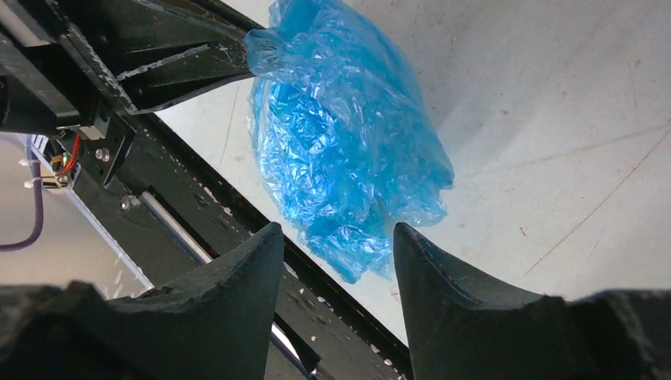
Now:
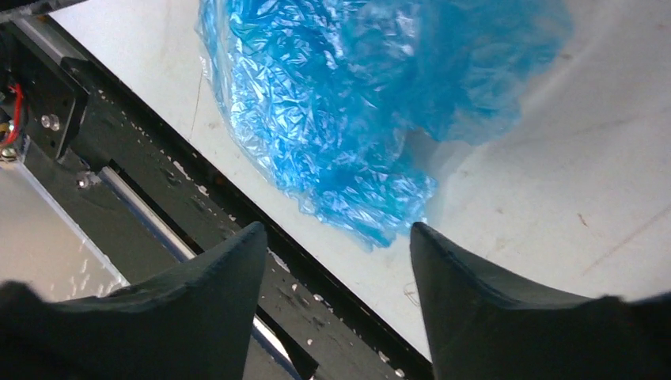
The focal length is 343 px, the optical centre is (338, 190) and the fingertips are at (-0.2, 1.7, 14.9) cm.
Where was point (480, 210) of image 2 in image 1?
[448, 225]
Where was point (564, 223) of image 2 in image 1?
[510, 234]
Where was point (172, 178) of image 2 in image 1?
[202, 201]
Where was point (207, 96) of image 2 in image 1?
[235, 136]
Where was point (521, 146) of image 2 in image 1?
[476, 176]
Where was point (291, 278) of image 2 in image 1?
[299, 283]
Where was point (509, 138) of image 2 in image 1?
[467, 170]
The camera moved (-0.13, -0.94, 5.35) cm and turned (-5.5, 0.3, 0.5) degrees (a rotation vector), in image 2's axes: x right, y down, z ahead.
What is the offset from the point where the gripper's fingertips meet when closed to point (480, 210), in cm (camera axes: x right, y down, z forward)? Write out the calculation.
Match in image 1: (448, 225)
Lens distortion: small
Without the rotation = (448, 225) rotated by (5.5, -0.3, -0.5) degrees = (446, 191)
Disparity in x = 446 - 480 = -34 px
Pixels from centre = 446 - 338 = 108 px
Depth = (focal length · move right - pixels from centre · move ahead) / disparity = (343 · (-0.13) - 108 · 5.35) / (-34) = (-44.59 - 577.8) / (-34) = -622.39 / (-34) = 18.3 cm
Right of the camera = (x - centre x) · depth / focal length = (480 - 338) · 18.3 / 343 = 7.6 cm
Down from the camera = (y - centre y) · depth / focal length = (210 - 190) · 18.3 / 343 = 1.1 cm
From the fingertips = (right, down, depth) - fingertips = (7.6, 1.1, 18.3) - (-0.2, 1.7, 14.9) = (7.8, -0.6, 3.4) cm
Between the fingers? no
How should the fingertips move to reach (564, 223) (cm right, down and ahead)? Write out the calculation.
Match in image 1: (510, 234)
Lens distortion: small
Without the rotation = (510, 234) rotated by (5.5, -0.3, -0.5) degrees = (507, 199)
Disparity in x = 507 - 564 = -57 px
Pixels from centre = 507 - 338 = 169 px
Depth = (focal length · move right - pixels from centre · move ahead) / disparity = (343 · (-0.13) - 169 · 5.35) / (-57) = (-44.59 - 904.15) / (-57) = -948.74 / (-57) = 16.6 cm
Right of the camera ≈ 11.1 cm
Down from the camera ≈ 1.6 cm
From the fingertips = (right, down, depth) - fingertips = (11.1, 1.6, 16.6) - (-0.2, 1.7, 14.9) = (11.3, -0.1, 1.7) cm
Between the fingers? no
